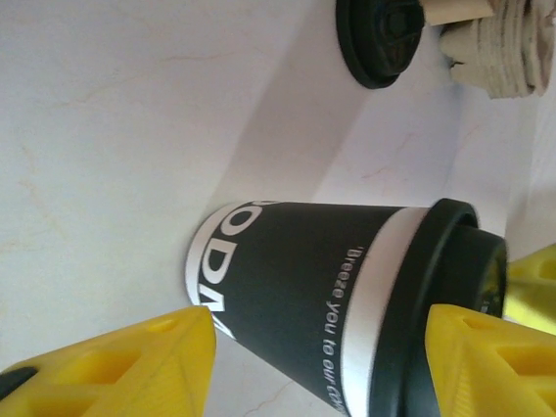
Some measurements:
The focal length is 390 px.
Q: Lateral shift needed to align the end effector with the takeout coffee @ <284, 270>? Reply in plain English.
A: 0.012 meters to the left to line up with the takeout coffee @ <284, 270>.
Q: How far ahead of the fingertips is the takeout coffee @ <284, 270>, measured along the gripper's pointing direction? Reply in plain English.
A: Around 0.037 meters to go.
